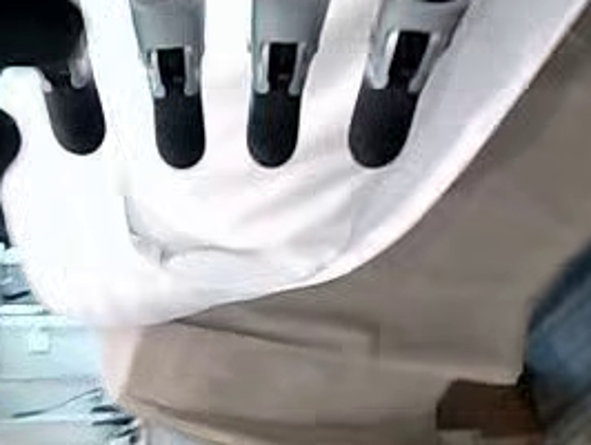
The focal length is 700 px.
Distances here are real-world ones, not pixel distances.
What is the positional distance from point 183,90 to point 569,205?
413 mm

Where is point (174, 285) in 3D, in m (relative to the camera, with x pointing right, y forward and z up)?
(-0.080, 0.457, -0.042)

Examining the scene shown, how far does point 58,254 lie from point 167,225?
0.141m

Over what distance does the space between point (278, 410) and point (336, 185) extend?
0.365m

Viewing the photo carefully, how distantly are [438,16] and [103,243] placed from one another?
41.4 cm

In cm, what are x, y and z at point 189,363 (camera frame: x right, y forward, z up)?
(-9.1, 59.6, -12.3)

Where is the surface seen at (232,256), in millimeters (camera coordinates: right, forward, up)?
(-39, 432, -22)

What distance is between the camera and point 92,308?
1.723ft

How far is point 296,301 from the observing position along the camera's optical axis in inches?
21.26

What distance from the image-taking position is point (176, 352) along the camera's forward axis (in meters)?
0.574

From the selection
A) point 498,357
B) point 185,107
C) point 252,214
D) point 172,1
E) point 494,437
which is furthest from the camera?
point 494,437

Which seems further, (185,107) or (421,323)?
(421,323)

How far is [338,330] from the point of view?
584 mm

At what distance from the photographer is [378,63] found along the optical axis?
0.144 metres

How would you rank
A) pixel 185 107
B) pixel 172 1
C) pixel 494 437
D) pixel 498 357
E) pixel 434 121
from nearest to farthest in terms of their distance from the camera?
pixel 172 1
pixel 185 107
pixel 434 121
pixel 498 357
pixel 494 437

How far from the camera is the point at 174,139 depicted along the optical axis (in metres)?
0.172

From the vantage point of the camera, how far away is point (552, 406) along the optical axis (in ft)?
3.206

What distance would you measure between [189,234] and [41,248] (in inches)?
7.59

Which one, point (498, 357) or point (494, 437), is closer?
point (498, 357)

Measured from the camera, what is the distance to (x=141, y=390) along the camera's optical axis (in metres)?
0.627

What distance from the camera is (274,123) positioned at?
0.544 ft

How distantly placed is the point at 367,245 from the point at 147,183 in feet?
0.515
